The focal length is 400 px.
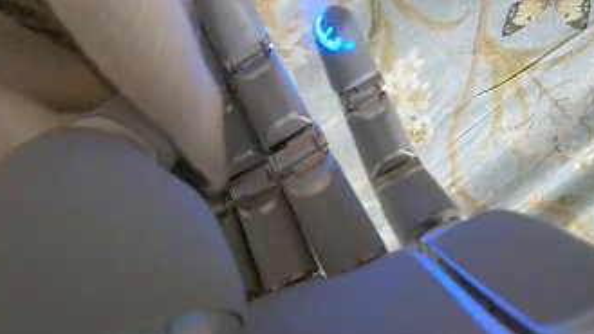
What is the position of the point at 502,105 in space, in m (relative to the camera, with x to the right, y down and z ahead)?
(0.192, -0.052, 0.404)

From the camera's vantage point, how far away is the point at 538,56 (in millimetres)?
396

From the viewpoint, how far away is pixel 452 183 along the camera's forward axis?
1.372ft

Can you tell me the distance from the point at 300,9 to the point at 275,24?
0.89 inches

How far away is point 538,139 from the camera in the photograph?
42.7 centimetres

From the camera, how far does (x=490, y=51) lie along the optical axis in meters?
0.382

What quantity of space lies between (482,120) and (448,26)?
9.3 cm

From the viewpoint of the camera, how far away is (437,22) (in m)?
0.360

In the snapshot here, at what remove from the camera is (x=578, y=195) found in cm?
45.8

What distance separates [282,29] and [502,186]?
0.272m

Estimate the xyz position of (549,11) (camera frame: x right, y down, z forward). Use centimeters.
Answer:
(21.9, -12.4, 38.3)

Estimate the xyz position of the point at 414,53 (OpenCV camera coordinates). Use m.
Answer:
(0.099, -0.089, 0.363)

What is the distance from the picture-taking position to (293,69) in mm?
343

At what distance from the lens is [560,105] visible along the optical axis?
42.2cm

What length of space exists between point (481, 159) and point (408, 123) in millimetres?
89

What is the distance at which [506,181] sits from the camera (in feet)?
1.416

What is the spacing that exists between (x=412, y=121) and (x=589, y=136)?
0.633 ft
